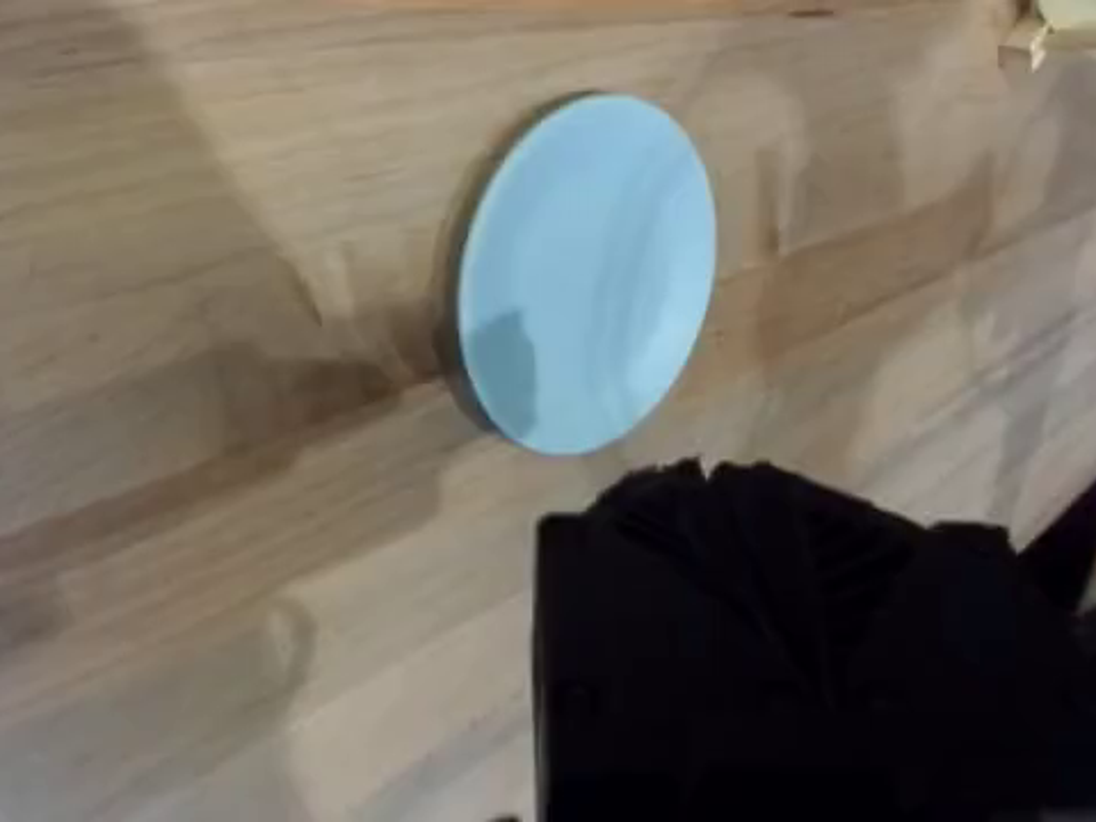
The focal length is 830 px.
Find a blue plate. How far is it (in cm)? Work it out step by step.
Position in the image: (587, 270)
Endpoints: (562, 456), (595, 92)
Apparent size = sqrt((595 - 562)^2 + (456 - 92)^2) = 365 px
Physical size ≈ 11.5 cm
Distance from the camera = focal length * physical size / apparent size = 830 * 11.5 / 365 = 26.2 cm
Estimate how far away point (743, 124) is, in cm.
30.5
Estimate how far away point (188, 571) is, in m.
0.212
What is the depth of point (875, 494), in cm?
48.7
